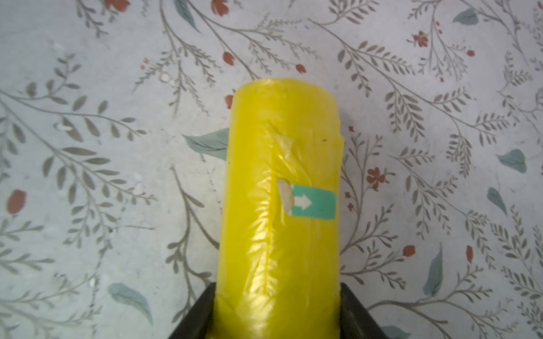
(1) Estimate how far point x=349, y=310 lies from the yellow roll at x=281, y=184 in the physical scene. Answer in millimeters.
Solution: 48 millimeters
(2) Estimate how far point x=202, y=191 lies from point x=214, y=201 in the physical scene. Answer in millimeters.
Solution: 8 millimeters
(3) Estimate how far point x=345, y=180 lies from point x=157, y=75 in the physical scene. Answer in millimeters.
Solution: 120 millimeters
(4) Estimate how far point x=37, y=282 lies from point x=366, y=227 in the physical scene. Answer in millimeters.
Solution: 162 millimeters
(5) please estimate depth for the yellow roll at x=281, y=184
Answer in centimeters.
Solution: 7.8 centimeters
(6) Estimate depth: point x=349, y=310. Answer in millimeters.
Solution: 74 millimeters
